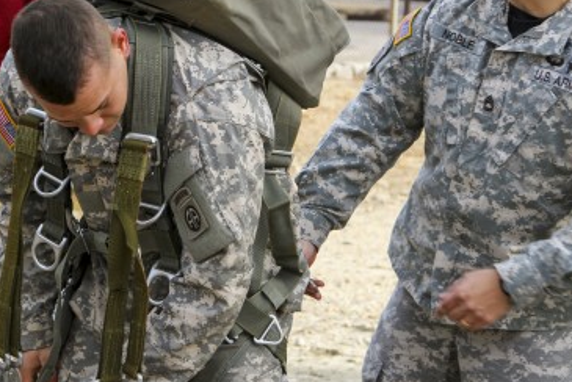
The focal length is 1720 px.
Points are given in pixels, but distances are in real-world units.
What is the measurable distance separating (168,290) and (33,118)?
439 millimetres

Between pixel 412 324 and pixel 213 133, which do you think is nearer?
pixel 213 133

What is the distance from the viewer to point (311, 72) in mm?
3635

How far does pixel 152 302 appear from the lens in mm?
3457

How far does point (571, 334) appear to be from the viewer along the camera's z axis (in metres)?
3.94

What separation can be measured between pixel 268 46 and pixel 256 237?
41 centimetres

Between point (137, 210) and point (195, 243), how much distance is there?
0.45 feet

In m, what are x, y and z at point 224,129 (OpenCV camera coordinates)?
(-0.12, -0.12, 3.35)

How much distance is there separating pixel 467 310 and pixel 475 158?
0.40 meters

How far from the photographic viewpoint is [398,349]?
409 cm

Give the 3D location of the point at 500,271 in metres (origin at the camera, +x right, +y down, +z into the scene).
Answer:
(0.46, 0.17, 3.71)

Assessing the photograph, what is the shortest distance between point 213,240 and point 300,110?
18.5 inches

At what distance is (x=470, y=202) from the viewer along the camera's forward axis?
12.9 ft

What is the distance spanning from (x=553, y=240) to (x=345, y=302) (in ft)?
16.6

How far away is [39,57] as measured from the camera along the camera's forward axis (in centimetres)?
313

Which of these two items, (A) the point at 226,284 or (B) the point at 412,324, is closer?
(A) the point at 226,284

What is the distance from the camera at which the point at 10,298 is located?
11.4 feet

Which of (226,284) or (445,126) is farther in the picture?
(445,126)

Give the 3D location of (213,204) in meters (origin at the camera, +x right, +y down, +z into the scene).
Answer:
(-0.14, 0.03, 3.32)

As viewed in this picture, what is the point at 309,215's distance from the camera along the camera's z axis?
412 cm

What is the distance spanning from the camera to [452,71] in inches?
157
